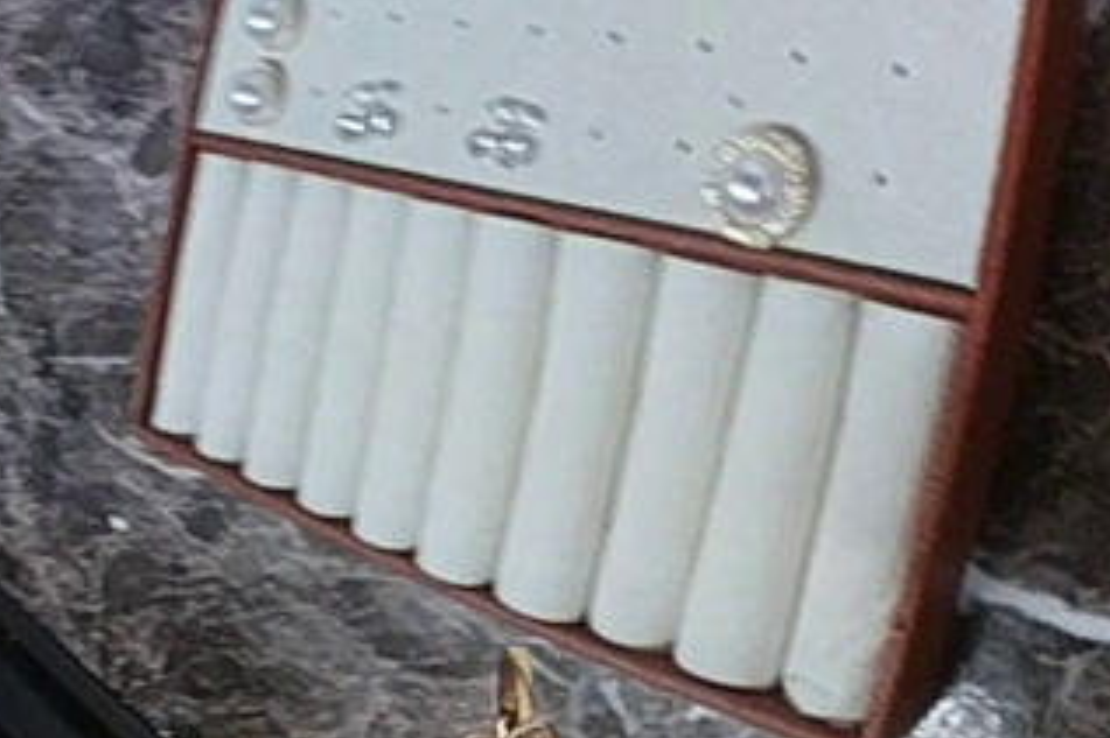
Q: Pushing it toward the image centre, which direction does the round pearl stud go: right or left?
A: left
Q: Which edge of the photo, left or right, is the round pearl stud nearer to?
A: right
